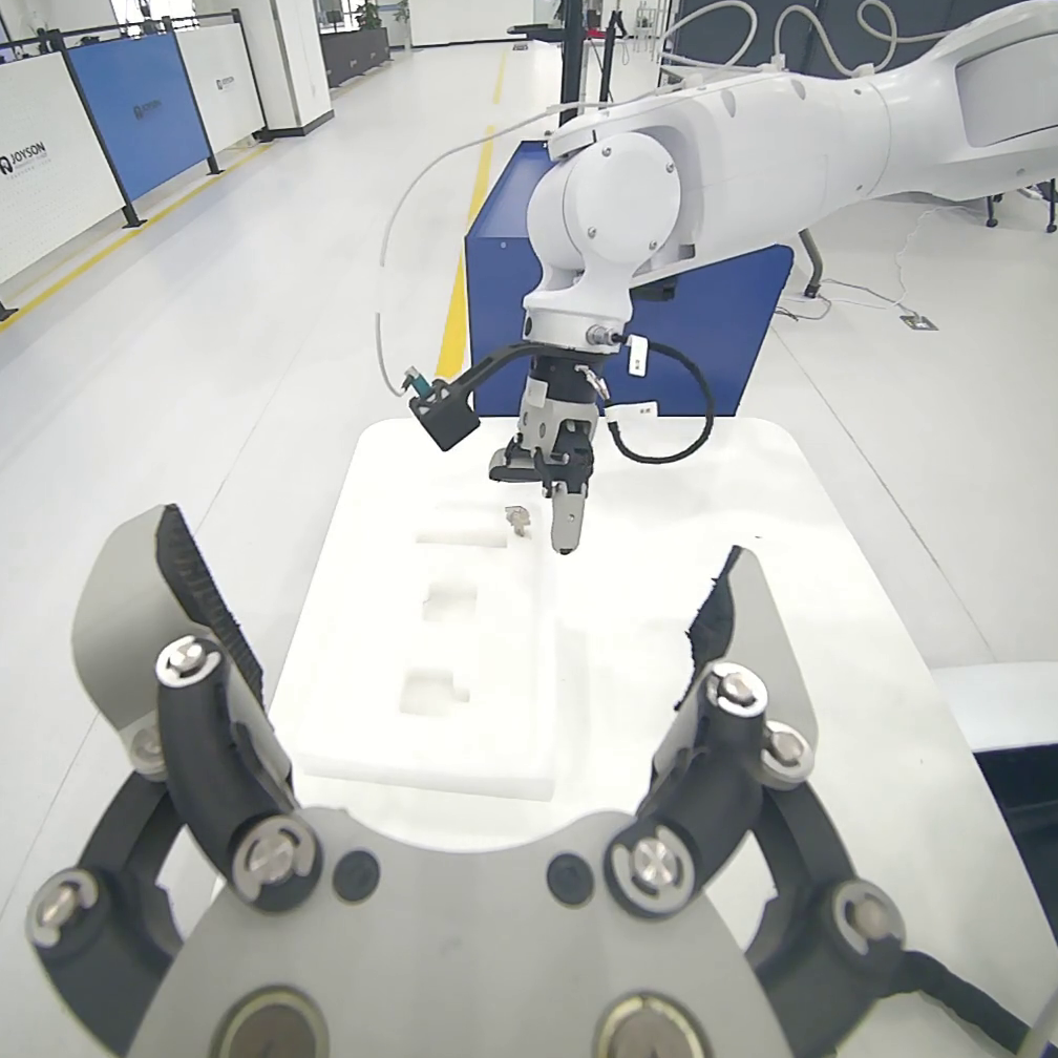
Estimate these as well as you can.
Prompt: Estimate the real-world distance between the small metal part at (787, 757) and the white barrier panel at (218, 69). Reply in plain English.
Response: Estimated: 6.337 m.

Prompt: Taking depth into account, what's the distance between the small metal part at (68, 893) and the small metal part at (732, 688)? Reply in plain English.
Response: Estimated: 0.103 m.

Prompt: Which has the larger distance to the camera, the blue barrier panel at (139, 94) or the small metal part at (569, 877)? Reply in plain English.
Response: The blue barrier panel is the more distant one.

